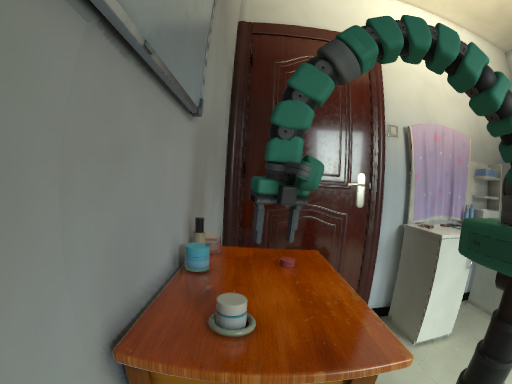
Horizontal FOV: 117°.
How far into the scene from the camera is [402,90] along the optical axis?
1556mm

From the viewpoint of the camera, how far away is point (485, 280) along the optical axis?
142.1 cm

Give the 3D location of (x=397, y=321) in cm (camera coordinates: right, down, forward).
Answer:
(101.5, 92.9, 143.1)

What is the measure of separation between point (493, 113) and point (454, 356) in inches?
59.48

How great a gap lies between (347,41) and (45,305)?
0.584 meters

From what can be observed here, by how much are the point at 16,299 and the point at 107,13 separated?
11.30 inches

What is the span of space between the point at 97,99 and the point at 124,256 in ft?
0.717

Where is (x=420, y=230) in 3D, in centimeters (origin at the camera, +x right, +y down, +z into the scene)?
(104.2, 24.4, 133.8)

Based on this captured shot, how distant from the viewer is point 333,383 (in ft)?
0.877

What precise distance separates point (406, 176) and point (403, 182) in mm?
52

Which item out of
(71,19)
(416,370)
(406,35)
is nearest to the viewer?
(71,19)

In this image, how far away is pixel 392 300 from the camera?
1.559 metres

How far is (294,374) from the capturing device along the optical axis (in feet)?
0.769

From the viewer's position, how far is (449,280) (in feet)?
3.756

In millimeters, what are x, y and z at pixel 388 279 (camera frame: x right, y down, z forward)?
(989, 653, 1611)

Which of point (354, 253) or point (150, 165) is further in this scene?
point (354, 253)

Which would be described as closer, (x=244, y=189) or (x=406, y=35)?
(x=406, y=35)

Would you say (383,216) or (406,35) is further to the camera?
(383,216)

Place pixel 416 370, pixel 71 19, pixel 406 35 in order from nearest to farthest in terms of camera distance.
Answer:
1. pixel 71 19
2. pixel 406 35
3. pixel 416 370

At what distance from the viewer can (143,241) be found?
1.283ft

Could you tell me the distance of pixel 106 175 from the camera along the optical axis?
27.1 cm

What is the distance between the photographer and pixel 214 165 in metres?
1.113

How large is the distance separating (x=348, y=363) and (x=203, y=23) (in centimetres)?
79.8
